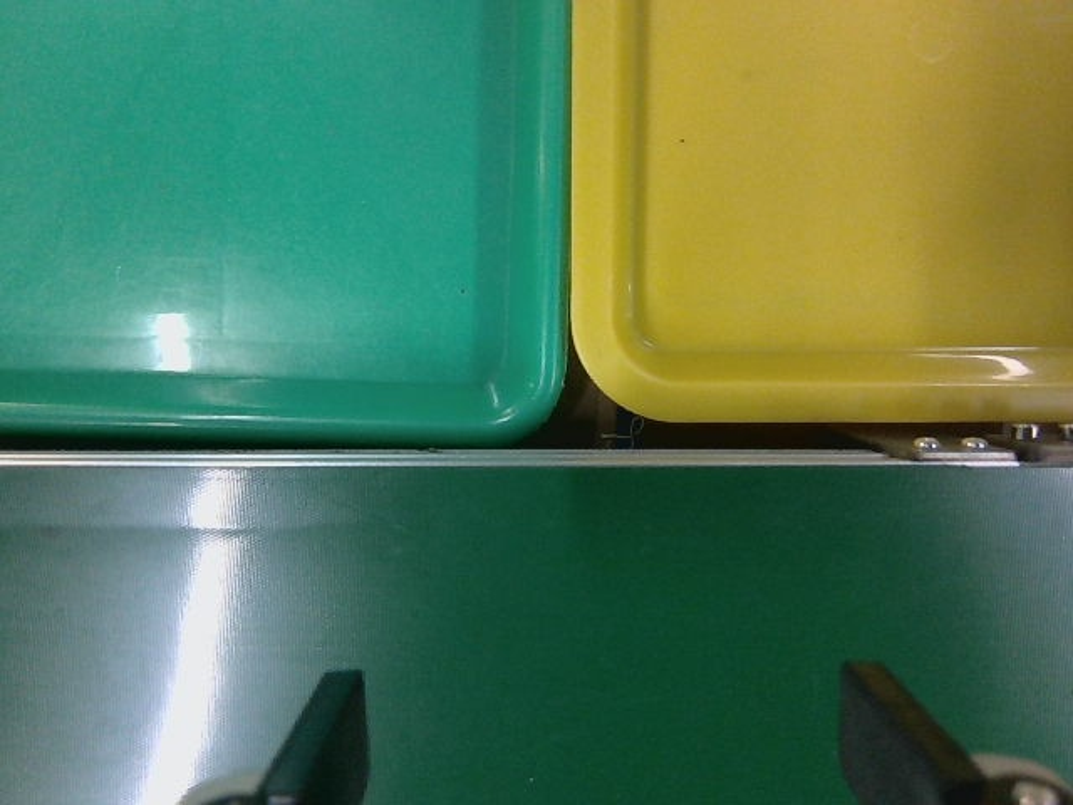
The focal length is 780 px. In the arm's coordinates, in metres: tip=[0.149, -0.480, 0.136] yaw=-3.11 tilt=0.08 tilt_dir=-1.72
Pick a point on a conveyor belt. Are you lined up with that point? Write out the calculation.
Conveyor belt: pixel (539, 569)
Going straight down, the gripper lands at: (577, 589)
Error right in the picture ≈ -0.011 m
Error up in the picture ≈ 0.006 m
Picture right, in the arm's axes = (cos(yaw), sin(yaw)) = (cos(-3.11), sin(-3.11)) = (-1.000, -0.032)
Picture up, in the arm's axes = (-sin(yaw), cos(yaw)) = (0.032, -1.000)
Move = error right × picture right + error up × picture up = -0.011 × (-1.000, -0.032) + 0.006 × (0.032, -1.000) = (0.011, -0.006) m
Goal = tip + move = (0.149, -0.480) + (0.011, -0.006) = (0.160, -0.486) m
Distance to move = √(0.011² + (-0.006)²) = 0.013 m
Lined up (within 0.02 m)? 0.013 < 0.02, so yes
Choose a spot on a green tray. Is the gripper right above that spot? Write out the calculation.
Green tray: pixel (270, 166)
Going straight down, the gripper lands at: (577, 589)
Error right in the picture ≈ -0.106 m
Error up in the picture ≈ 0.141 m
Picture right, in the arm's axes = (cos(yaw), sin(yaw)) = (cos(-3.11), sin(-3.11)) = (-1.000, -0.032)
Picture up, in the arm's axes = (-sin(yaw), cos(yaw)) = (0.032, -1.000)
Move = error right × picture right + error up × picture up = -0.106 × (-1.000, -0.032) + 0.141 × (0.032, -1.000) = (0.111, -0.138) m
Goal = tip + move = (0.149, -0.480) + (0.111, -0.138) = (0.260, -0.618) m
Distance to move = √(0.111² + (-0.138)²) = 0.177 m
Lined up (within 0.02 m)? 0.177 ≥ 0.02, so no
